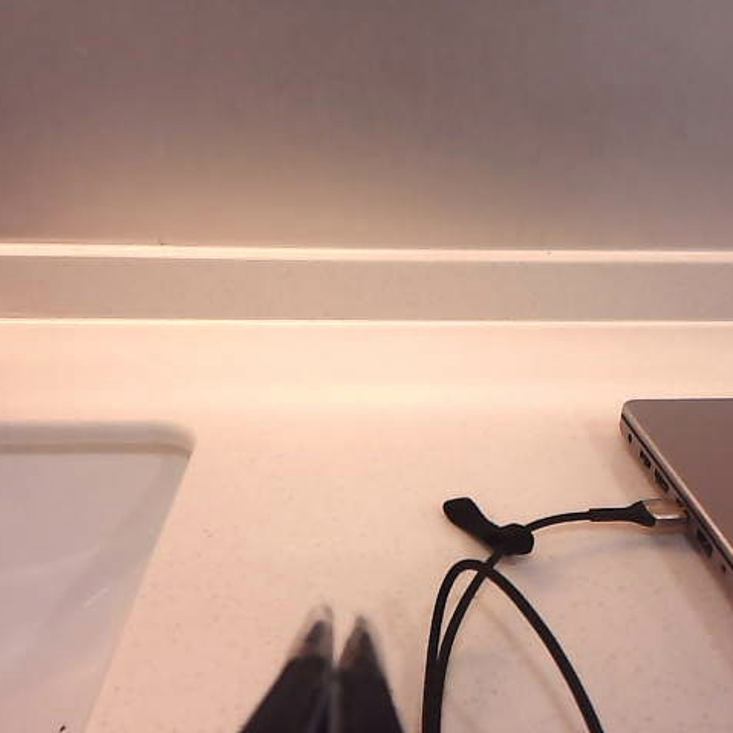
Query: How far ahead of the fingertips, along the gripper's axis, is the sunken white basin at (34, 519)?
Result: 6.7 inches
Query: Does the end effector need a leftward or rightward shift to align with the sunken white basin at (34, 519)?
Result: left
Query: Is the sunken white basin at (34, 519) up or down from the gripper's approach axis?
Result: down
